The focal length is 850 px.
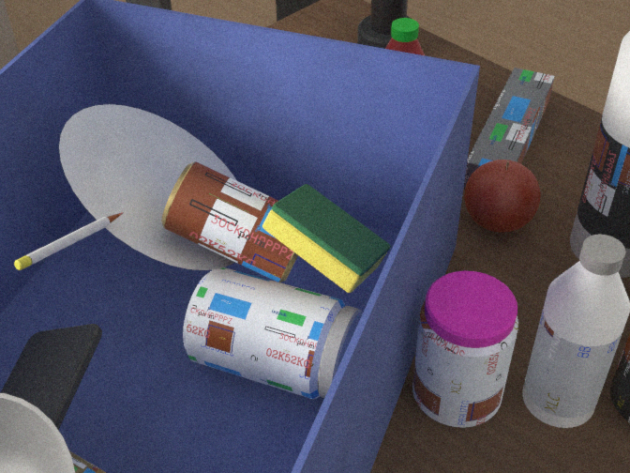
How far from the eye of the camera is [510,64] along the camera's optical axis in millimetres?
2659

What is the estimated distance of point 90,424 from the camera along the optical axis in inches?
29.19

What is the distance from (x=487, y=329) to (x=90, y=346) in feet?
0.985

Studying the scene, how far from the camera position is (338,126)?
0.840 meters

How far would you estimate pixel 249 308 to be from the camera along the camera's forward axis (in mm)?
721

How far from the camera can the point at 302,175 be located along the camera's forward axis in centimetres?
90.3

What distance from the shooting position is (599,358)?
673mm

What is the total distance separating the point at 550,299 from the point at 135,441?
36.5 centimetres

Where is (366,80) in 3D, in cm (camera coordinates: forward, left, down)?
(79.2, -4.7, -14.5)

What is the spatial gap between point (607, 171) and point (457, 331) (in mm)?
250

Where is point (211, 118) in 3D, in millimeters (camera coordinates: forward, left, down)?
(896, 109, -124)

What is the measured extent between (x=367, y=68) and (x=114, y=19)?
26.7 centimetres

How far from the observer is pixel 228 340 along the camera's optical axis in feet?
2.363

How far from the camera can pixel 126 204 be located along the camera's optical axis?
0.770 metres

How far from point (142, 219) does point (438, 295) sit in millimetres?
276

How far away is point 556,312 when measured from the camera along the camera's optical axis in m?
0.660

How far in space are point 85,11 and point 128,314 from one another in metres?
0.307

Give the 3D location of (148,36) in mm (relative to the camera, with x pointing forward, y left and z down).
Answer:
(852, 167, -201)
